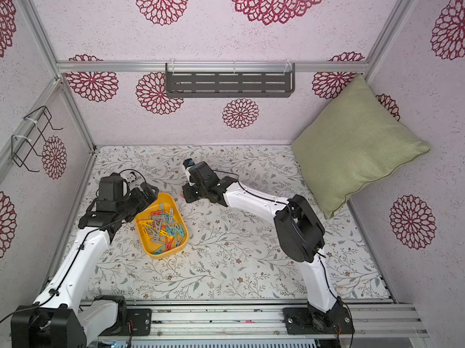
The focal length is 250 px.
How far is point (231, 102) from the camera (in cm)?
110.8
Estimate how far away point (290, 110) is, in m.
1.147
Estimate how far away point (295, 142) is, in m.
1.213
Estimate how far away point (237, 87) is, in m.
0.954
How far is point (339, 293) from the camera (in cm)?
81.1
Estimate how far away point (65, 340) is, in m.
0.387
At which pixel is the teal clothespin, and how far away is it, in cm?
(171, 228), 94.0 cm
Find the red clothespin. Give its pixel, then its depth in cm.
(169, 242), 91.3 cm
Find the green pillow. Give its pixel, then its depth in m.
(354, 142), 0.875 m
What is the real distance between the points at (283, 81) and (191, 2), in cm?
43.0
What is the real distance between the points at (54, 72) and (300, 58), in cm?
93.8
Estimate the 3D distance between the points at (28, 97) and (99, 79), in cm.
27.3
